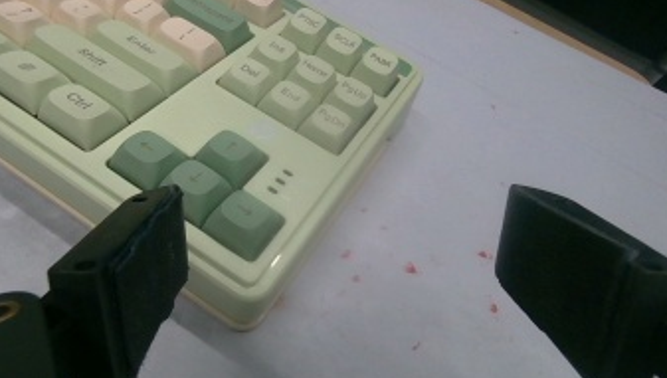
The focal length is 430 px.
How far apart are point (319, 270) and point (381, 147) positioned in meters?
0.067

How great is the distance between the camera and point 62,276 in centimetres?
6.1

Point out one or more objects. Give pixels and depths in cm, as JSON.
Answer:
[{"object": "arrow keys", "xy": [208, 183], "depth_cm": 13.2}]

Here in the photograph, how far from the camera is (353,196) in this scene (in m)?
0.190

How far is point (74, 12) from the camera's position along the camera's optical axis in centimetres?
16.2

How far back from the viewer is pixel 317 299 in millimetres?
152

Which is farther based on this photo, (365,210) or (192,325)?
(365,210)

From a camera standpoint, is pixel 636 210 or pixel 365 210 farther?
pixel 636 210

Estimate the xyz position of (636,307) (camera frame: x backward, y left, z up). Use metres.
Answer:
(-0.068, -0.047, -0.018)

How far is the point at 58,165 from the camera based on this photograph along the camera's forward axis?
0.130m

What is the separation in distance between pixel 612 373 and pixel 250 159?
11.1 cm

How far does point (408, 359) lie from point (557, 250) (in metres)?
0.083

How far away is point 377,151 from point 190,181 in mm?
88

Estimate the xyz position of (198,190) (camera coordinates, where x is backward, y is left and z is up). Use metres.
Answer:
(-0.129, 0.041, -0.001)

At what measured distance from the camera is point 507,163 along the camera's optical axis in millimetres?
247

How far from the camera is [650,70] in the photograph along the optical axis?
144.8 centimetres

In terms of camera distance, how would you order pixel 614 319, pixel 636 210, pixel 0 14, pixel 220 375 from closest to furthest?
1. pixel 614 319
2. pixel 220 375
3. pixel 0 14
4. pixel 636 210

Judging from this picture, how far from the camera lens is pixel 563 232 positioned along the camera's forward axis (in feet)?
0.267
